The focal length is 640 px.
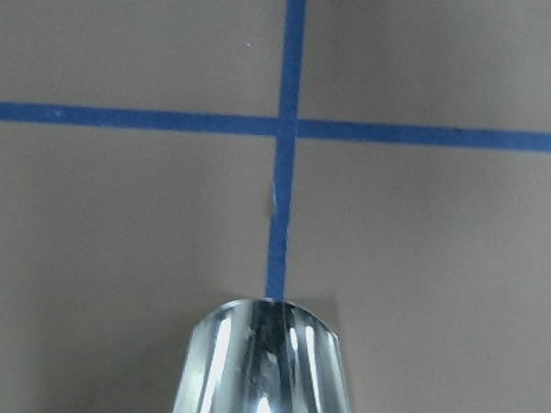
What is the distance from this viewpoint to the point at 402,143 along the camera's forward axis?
0.328 meters

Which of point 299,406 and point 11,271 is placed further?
point 11,271

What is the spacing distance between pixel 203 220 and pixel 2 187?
0.105 m

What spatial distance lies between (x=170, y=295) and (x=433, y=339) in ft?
0.447

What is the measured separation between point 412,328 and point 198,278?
112 millimetres

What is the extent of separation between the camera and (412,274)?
0.326 m

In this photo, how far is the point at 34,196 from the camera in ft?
1.090

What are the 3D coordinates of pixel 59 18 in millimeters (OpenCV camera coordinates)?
(-111, -96, 335)

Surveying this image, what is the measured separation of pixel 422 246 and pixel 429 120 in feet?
0.211

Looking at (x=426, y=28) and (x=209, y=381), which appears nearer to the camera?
(x=209, y=381)

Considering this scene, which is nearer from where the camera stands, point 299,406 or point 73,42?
point 299,406

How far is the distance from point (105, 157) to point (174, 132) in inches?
1.50

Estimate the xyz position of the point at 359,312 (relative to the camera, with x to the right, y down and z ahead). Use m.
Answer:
(0.043, 0.054, 0.326)

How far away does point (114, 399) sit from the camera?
32.8 centimetres

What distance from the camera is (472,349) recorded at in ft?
1.063

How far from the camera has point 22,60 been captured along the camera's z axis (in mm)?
334

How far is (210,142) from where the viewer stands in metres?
0.331

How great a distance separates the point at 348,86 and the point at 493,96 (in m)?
0.073

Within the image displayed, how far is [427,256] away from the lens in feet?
1.070

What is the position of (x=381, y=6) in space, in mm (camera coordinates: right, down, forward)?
(54, -101, 331)

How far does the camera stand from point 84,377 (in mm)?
329
